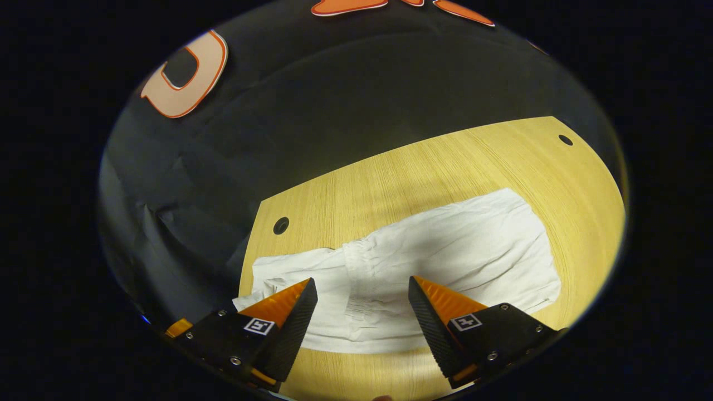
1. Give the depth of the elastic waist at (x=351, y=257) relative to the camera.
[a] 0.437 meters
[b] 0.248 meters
b
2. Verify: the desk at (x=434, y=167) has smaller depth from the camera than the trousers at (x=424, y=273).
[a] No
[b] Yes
a
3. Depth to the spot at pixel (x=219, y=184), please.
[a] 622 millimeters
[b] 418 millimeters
b
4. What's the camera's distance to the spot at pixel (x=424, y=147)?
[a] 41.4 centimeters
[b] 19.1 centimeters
a
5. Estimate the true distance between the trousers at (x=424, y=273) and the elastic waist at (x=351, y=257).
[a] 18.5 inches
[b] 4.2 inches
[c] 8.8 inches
b
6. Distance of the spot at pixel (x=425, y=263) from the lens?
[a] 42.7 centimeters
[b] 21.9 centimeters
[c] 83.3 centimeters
b
